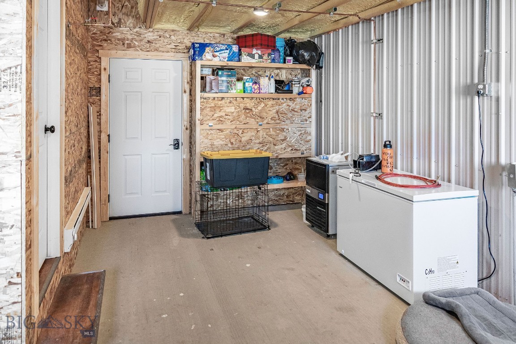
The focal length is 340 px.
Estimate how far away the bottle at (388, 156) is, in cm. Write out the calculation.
Edges: (387, 140), (387, 172)
Actual span ≈ 29.5 cm
Span in the image = 172 − 140 = 32 px
Distance from the camera = focal length × actual span / span in the image = 340 × 29.5 / 32 = 313.4 cm
